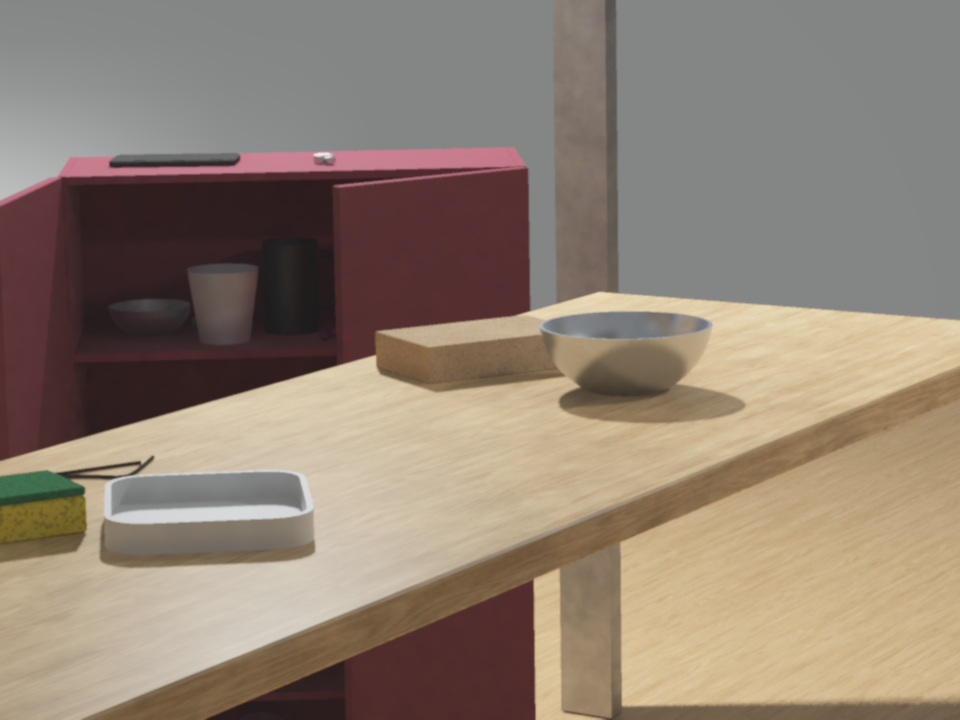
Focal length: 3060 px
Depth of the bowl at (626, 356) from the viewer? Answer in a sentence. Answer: The bowl at (626, 356) sits about 2.58 metres away.
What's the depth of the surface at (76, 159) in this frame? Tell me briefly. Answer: Looks like 3.77 metres.
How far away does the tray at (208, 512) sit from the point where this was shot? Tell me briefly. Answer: 2.20 metres.
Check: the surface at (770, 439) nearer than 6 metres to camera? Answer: yes
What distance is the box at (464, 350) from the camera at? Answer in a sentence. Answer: Its depth is about 2.70 metres.
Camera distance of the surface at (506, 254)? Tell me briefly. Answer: Estimated at 3.61 metres.
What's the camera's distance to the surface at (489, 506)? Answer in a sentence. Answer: Its depth is about 2.22 metres.
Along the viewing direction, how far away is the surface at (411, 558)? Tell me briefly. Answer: Around 2.07 metres.
